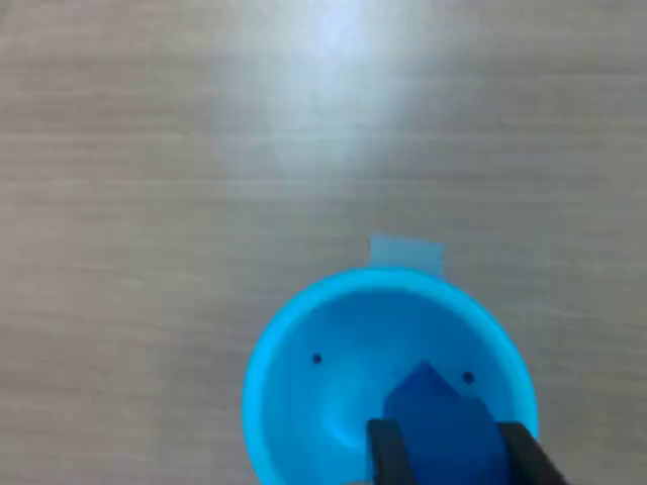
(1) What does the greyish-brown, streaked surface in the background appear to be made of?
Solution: Wood or a wood-effect laminate.
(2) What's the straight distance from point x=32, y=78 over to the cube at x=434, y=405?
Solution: 25.1 cm
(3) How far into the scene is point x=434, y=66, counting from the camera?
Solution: 27.4 cm
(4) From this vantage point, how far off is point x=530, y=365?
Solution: 27.4 cm
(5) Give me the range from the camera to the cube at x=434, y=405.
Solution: 16.5 cm
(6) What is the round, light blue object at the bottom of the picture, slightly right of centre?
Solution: It is a light blue bowl.
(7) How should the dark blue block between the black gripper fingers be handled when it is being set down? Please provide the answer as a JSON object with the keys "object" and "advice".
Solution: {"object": "dark blue block", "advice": "Keep a steady grip on its sides, lower it gently, and open the fingers only once it is supported from below."}
